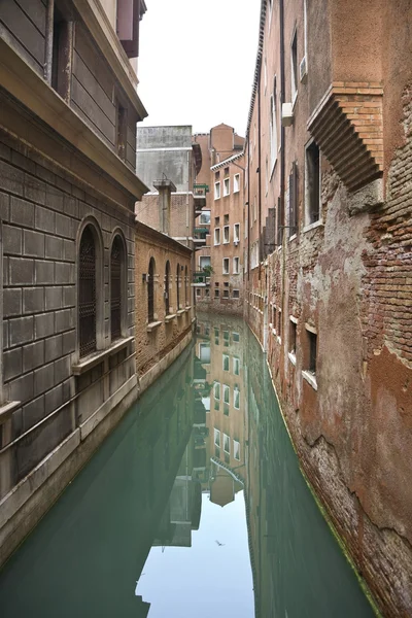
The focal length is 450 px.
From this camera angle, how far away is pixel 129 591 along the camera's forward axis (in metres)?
4.18

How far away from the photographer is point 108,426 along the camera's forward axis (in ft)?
25.8

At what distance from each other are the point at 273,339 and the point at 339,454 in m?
7.60

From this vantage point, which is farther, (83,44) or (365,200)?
(83,44)

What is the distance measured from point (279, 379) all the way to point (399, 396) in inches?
267

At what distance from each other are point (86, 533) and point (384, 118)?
517 centimetres

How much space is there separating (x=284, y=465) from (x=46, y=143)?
571cm

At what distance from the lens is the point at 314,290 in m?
6.17

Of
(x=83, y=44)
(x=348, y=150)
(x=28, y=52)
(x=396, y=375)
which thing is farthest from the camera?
(x=83, y=44)

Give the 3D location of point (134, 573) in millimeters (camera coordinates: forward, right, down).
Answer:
(4480, -720, 2658)

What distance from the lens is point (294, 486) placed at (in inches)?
246

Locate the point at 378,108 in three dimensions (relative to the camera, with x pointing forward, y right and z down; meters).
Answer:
(3.89, 1.51, -1.75)

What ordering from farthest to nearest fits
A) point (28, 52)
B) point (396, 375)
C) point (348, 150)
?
point (28, 52)
point (348, 150)
point (396, 375)

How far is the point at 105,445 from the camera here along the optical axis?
7.48 m

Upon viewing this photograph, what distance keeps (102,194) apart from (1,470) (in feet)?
15.1

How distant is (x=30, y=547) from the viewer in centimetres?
448

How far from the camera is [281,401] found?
955cm

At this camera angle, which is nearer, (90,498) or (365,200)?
(365,200)

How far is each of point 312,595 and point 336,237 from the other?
12.0ft

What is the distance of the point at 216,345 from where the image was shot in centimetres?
2041

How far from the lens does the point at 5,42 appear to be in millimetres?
3723

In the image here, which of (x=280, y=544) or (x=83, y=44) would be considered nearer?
(x=280, y=544)

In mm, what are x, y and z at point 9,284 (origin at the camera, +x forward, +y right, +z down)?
(4387, -1933, -238)
